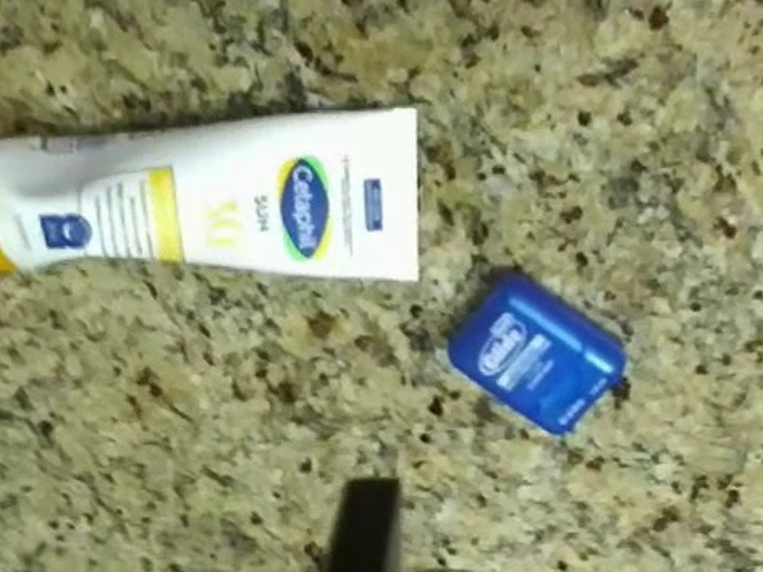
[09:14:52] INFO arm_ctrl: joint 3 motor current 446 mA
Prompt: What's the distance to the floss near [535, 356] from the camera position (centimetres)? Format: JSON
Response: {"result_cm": 39.8}

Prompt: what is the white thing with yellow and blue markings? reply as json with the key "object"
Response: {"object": "tube of sunscreen"}

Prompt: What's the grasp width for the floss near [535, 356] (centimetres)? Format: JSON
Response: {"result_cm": 5.2}

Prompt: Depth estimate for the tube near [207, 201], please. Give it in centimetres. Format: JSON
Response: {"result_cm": 37.5}

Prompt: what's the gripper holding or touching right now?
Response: nothing

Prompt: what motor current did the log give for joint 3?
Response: the log gave 446 mA for joint 3.

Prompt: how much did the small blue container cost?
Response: i can't tell what it cost from the photo.

